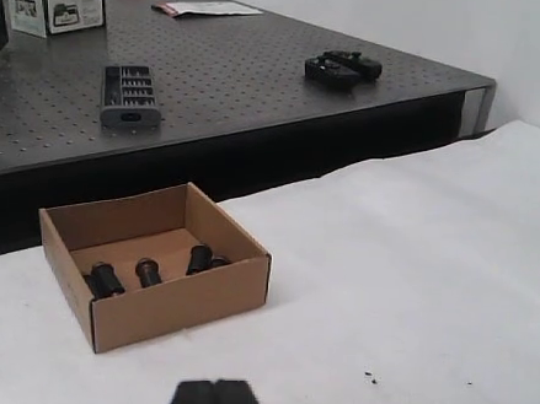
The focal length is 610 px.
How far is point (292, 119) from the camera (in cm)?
74.8
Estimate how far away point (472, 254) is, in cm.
58.6
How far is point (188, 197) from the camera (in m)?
0.590
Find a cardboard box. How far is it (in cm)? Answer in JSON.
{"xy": [158, 225], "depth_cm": 59.3}
